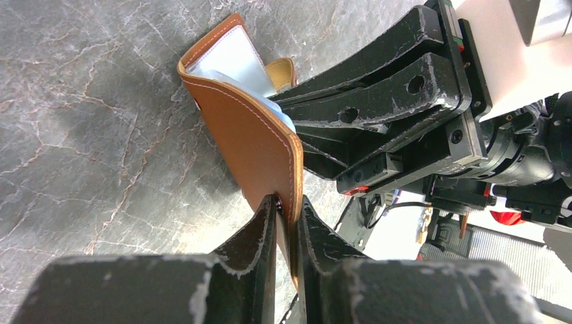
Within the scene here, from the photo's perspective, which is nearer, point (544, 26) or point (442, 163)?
point (544, 26)

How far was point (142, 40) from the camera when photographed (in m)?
0.14

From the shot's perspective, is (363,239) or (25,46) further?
(363,239)

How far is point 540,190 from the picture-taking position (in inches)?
7.87

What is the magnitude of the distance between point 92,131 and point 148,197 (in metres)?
0.04

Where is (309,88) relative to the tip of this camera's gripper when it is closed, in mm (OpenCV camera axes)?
(12, -58, 4)

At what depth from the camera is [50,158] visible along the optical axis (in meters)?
0.12

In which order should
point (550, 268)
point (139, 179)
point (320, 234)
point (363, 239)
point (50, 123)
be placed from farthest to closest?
point (550, 268), point (363, 239), point (139, 179), point (50, 123), point (320, 234)

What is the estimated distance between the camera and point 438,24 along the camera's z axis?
0.408 feet

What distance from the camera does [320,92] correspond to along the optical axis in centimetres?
15.0

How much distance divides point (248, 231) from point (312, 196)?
8.34 inches

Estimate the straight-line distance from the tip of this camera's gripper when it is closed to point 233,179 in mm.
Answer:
69

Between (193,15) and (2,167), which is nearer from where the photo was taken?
(2,167)

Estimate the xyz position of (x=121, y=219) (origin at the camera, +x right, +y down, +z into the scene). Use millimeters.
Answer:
(-87, 29, 148)

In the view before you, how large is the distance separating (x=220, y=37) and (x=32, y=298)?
0.17 meters

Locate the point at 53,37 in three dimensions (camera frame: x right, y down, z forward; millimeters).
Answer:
(-93, -49, 113)

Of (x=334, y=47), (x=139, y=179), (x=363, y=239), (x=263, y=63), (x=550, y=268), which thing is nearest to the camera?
(x=139, y=179)

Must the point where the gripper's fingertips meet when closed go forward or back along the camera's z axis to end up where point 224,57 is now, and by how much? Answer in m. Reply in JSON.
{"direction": "forward", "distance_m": 0.024}

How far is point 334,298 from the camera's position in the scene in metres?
0.04

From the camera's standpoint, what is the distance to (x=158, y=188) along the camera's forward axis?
0.16m

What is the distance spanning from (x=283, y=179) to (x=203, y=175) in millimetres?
84

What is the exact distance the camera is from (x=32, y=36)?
0.355 ft

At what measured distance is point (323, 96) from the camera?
0.15 meters

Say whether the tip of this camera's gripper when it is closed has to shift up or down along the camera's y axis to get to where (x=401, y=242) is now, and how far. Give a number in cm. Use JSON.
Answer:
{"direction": "down", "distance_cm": 16.7}

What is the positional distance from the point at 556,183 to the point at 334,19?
21.7cm

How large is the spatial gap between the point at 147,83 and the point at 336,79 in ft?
0.31

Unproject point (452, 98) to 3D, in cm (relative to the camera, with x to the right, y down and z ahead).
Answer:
(6.2, -2.4, 11.1)
